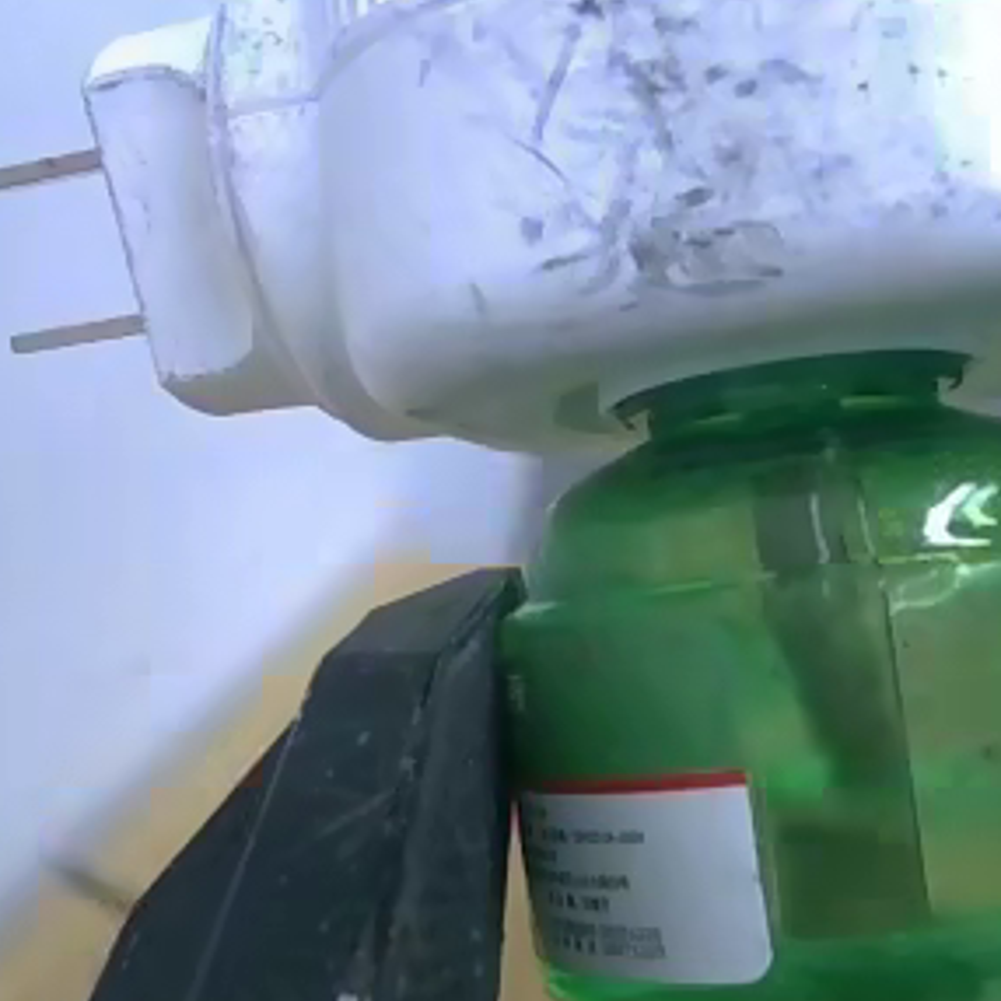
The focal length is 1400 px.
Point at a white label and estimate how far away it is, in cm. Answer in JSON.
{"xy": [635, 883], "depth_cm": 8.0}
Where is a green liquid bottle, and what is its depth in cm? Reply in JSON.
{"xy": [820, 715], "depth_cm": 7.7}
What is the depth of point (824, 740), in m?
0.077
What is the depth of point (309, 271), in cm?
7.8
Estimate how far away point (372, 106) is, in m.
0.073
